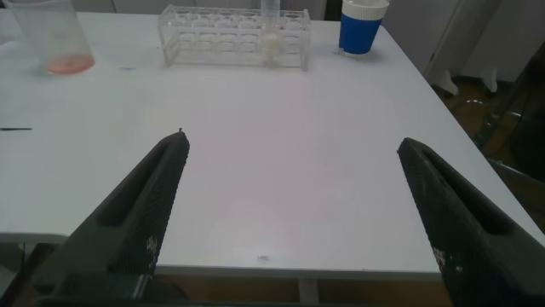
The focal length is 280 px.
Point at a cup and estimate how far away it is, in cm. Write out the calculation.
Location: (364, 12)
Endpoints: (340, 25), (377, 29)
Apparent span = sqrt((377 - 340)**2 + (29 - 25)**2) = 37 px
Physical span ~ 6.2 cm
Depth = focal length * physical span / apparent span = 280 * 6.2 / 37 = 46.9 cm
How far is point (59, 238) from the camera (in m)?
0.244
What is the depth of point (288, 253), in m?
0.235
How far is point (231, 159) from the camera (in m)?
0.314
